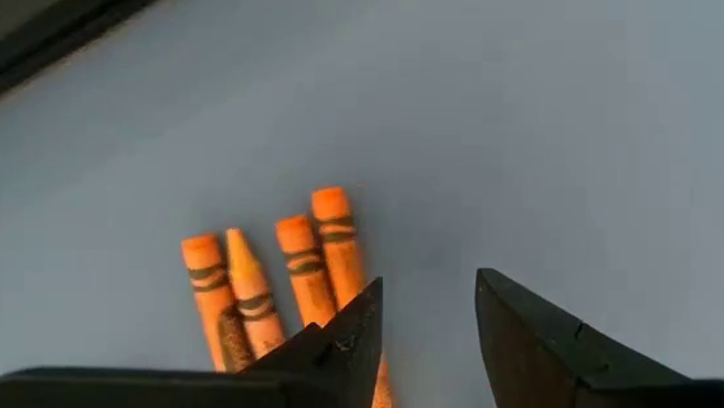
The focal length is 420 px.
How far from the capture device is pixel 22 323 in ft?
0.390

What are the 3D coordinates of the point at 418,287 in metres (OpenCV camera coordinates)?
(0.016, 0.023, 0.117)

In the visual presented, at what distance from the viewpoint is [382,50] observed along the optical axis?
111mm

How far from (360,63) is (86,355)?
0.111 metres

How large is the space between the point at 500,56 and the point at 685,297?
0.289 ft

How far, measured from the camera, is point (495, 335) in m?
0.085

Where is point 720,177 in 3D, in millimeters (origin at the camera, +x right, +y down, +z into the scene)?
(101, -7, 113)

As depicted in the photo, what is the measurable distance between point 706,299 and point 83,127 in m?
0.180

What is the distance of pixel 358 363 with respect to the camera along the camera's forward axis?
6.8 cm

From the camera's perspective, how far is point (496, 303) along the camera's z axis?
83 mm

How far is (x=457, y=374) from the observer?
120 millimetres

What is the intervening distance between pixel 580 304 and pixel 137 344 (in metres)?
0.126

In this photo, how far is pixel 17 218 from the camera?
4.57 inches

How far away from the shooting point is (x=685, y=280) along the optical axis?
0.116 meters

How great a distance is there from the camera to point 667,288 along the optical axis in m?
0.117

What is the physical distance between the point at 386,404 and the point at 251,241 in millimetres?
59

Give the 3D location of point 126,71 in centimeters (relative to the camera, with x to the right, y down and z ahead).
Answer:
(-6.1, -3.4, 11.2)

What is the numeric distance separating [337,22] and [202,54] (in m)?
0.036
